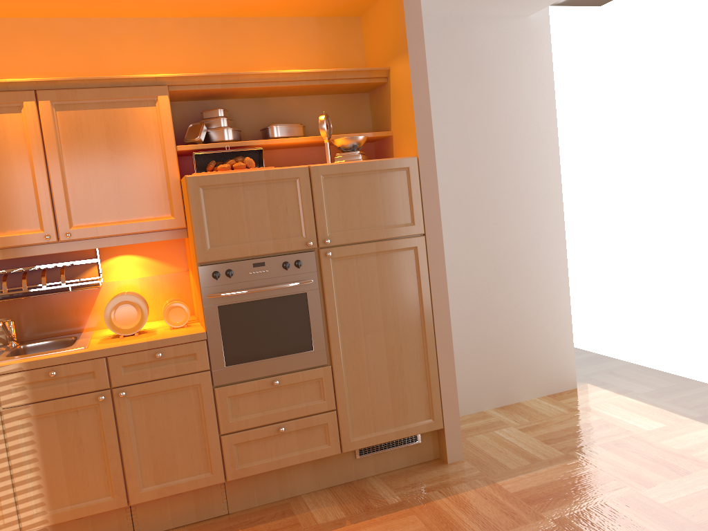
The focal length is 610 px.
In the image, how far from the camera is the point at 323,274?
310 cm

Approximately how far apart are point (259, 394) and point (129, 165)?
4.26 ft

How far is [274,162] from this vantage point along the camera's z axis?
3.59 metres

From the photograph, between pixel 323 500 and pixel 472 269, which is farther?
pixel 472 269

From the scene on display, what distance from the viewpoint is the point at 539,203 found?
422 cm

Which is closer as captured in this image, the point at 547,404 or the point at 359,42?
the point at 359,42

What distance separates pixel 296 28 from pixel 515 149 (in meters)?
1.64

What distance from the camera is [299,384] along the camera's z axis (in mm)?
3096

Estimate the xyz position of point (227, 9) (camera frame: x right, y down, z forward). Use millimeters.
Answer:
(-687, -1387, 3321)

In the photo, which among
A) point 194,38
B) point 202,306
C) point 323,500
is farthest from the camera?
point 194,38

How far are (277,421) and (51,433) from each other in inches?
40.2

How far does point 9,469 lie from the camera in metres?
2.67

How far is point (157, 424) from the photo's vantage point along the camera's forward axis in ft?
9.45

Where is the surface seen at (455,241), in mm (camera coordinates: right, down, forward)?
(668, -156, 4016)

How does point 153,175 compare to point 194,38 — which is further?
point 194,38

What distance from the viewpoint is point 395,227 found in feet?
10.6

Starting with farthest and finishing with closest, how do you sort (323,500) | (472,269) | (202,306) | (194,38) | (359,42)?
(472,269) > (359,42) > (194,38) > (323,500) > (202,306)

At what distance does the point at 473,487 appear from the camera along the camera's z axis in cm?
310

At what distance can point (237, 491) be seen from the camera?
3.11m

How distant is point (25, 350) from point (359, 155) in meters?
1.94

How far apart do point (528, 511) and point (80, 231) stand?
2.49m

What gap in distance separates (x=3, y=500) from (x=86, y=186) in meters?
1.45

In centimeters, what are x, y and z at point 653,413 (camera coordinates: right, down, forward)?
(185, 92, 379)
